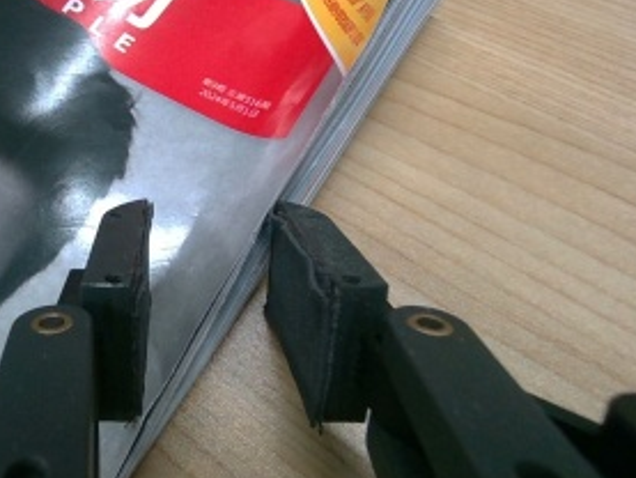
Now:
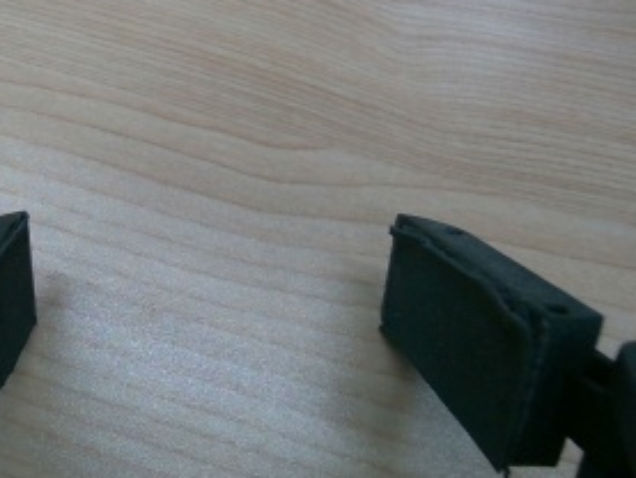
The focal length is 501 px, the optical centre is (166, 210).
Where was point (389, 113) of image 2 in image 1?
out of view
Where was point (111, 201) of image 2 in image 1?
[622, 278]
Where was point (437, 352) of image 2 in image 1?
on the gripper
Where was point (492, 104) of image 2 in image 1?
out of view
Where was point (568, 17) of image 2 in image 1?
out of view
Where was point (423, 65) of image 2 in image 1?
out of view
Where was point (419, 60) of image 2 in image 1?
out of view
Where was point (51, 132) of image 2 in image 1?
[542, 180]
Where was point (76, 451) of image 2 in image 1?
out of view
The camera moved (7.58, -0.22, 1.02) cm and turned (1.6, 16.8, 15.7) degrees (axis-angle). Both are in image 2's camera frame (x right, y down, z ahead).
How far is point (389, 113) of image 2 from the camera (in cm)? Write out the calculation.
In image 1: out of view, so can't triangulate
Estimated depth: about 13.0 cm
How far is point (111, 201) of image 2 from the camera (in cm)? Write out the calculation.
In image 1: (622, 278)
Lens distortion: small
Without the rotation = (622, 278) rotated by (-1.6, -16.8, -15.7) degrees = (409, 193)
Parallax in x = 409 - 111 = 298 px
Pixels from centre = 409 - 166 = 243 px
Depth = (focal length * move right - pixels from centre * move ahead) / parallax = (501 * 7.58 - 243 * 1.02) / 298 = (3797.58 - 247.86) / 298 = 3549.72 / 298 = 11.9 cm
